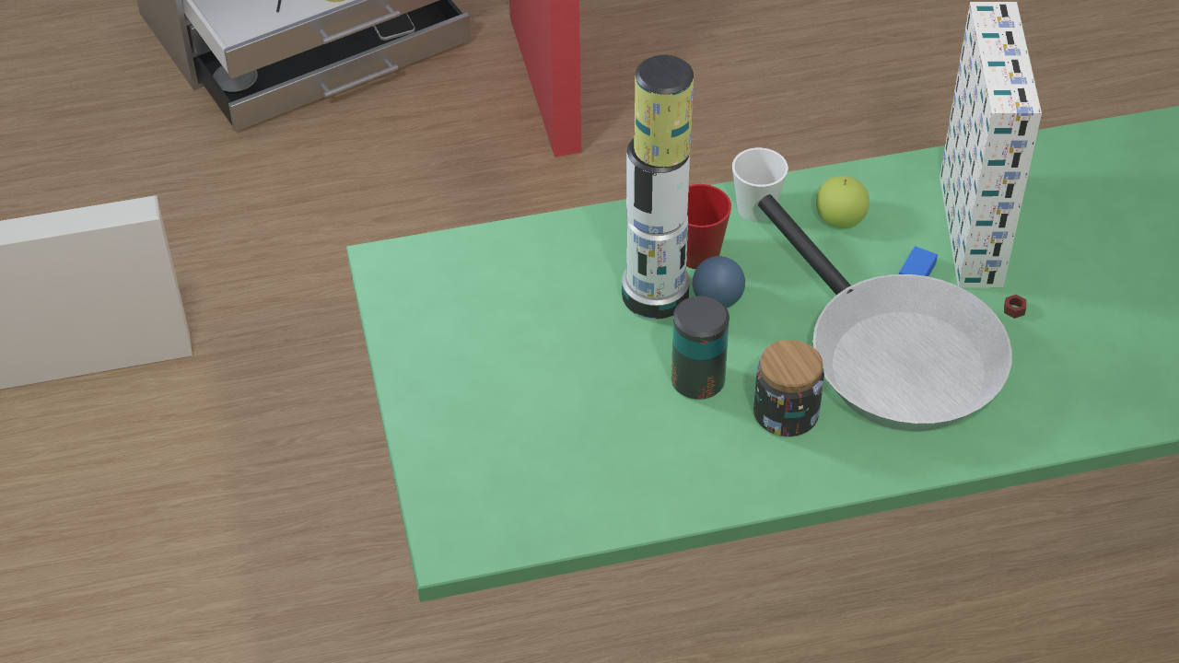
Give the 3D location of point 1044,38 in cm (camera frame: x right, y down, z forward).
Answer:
(93.8, -60.4, 410.1)

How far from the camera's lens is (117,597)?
320.6 centimetres

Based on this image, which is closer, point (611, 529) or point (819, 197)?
point (611, 529)

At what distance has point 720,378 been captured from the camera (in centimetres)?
240.4

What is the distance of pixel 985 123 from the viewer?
2358 millimetres

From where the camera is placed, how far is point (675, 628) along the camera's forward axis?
3.16 meters

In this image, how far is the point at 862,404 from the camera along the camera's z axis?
2408 millimetres

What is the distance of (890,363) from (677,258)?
11.52 inches

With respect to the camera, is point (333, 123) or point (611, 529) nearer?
point (611, 529)

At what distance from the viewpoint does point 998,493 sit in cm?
333.2

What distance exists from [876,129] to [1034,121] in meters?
1.61

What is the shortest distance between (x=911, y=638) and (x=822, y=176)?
0.86 metres

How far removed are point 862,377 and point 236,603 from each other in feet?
4.06

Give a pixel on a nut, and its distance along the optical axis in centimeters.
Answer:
(1015,302), 251.5 centimeters

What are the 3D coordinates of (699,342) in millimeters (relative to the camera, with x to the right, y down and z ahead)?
(129, 12, 2337)

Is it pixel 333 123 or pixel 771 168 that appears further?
pixel 333 123

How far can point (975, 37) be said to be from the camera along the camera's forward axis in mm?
2412

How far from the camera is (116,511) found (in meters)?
3.32
